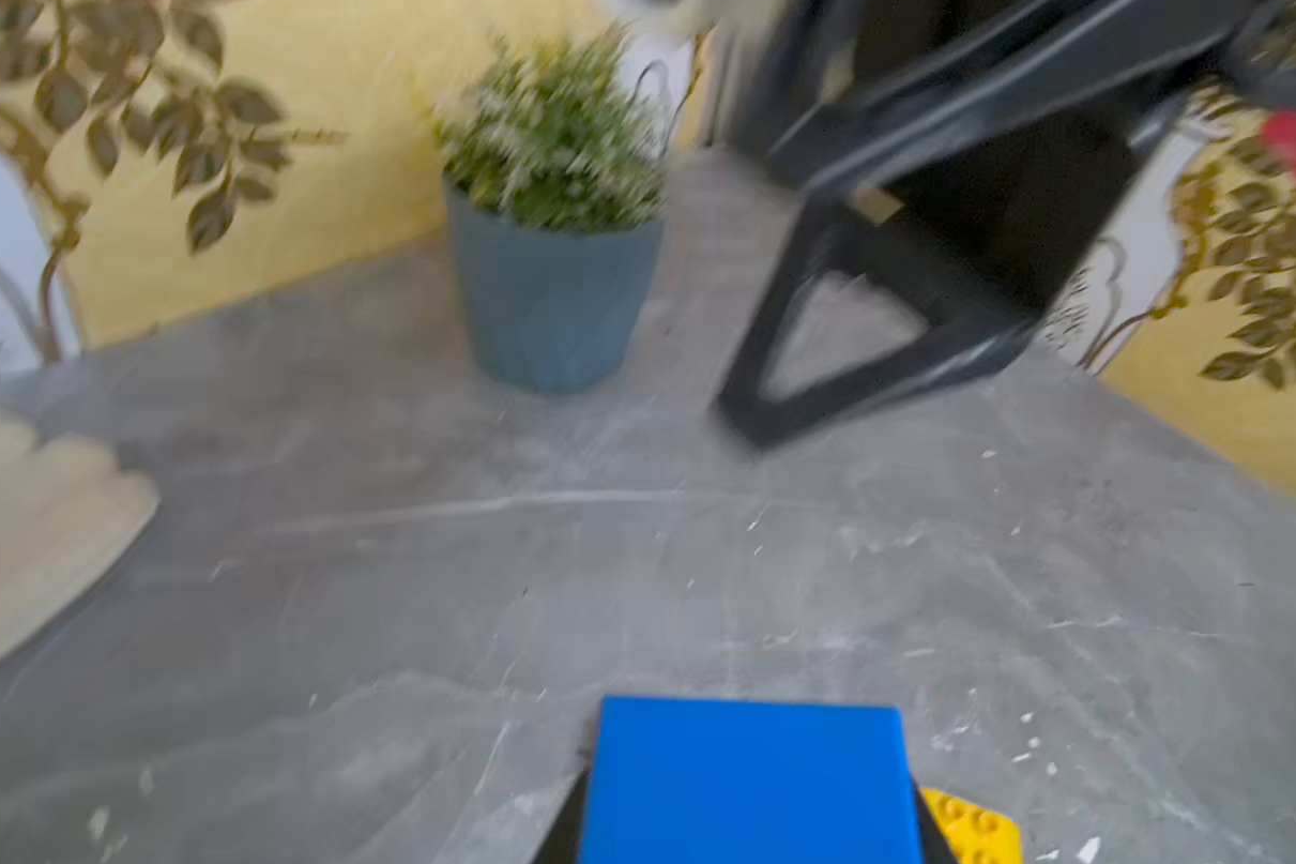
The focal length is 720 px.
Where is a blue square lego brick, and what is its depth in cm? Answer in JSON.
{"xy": [752, 823], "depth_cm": 6.5}
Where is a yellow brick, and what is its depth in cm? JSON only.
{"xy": [980, 832], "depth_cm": 31.4}
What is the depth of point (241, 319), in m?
0.463
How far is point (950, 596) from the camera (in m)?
0.431
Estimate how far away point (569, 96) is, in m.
0.415
